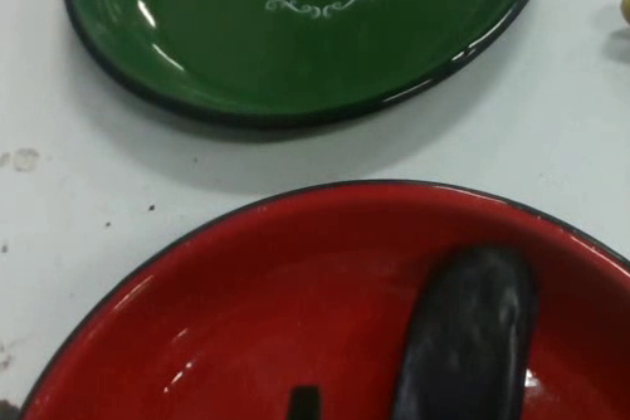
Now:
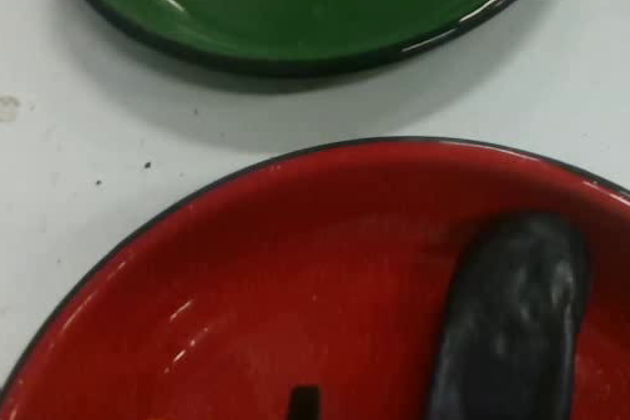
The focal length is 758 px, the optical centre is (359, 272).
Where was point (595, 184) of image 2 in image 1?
[540, 220]
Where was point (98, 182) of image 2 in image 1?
[108, 224]
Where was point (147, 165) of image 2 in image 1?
[151, 208]
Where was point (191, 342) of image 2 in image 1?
[188, 365]
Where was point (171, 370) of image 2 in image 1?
[170, 389]
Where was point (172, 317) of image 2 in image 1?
[171, 342]
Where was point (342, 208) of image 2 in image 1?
[321, 243]
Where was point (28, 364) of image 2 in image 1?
[44, 384]
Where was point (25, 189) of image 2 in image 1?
[42, 231]
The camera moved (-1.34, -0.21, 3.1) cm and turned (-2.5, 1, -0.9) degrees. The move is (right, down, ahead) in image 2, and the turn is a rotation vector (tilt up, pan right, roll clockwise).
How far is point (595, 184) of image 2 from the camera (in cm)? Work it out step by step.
Match in image 1: (540, 220)
Lens distortion: small
Without the rotation = (540, 220) rotated by (2.5, -1, 0.9) degrees = (528, 190)
Disparity in x = 528 - 595 = -67 px
Pixels from centre = 528 - 359 = 169 px
Depth = (focal length * move right - pixels from centre * move ahead) / disparity = (758 * (-1.34) - 169 * 3.1) / (-67) = (-1015.72 - 523.9) / (-67) = -1539.62 / (-67) = 23.0 cm
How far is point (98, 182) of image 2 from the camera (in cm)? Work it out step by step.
Match in image 1: (108, 224)
Lens distortion: small
Without the rotation = (108, 224) rotated by (2.5, -1, 0.9) degrees = (93, 186)
Disparity in x = 93 - 98 = -5 px, too small to triangulate
Depth by eye ≈ 29.2 cm
